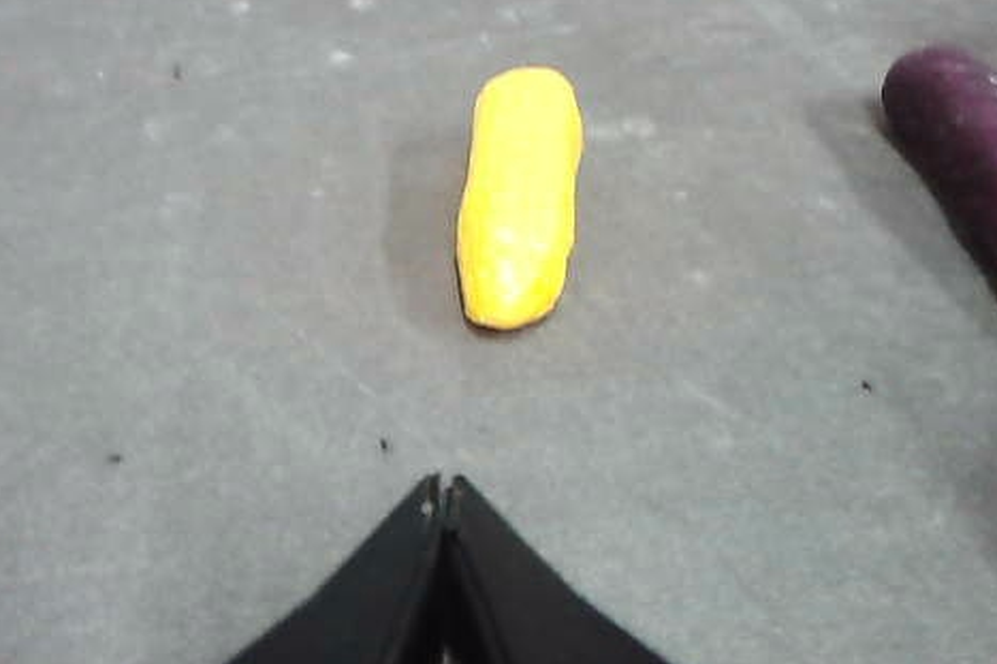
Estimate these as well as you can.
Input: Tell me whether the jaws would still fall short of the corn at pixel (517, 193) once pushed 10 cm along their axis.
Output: Yes.
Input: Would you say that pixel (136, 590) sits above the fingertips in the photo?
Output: No.
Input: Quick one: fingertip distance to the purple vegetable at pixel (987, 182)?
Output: Measured from the fingertips, the purple vegetable at pixel (987, 182) is 11.5 in away.
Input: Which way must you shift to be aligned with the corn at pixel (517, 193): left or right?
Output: Relative to the end effector, the corn at pixel (517, 193) falls on the right.
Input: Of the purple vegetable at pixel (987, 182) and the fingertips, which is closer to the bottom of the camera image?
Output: The fingertips are nearer the bottom of the camera image than the purple vegetable at pixel (987, 182).
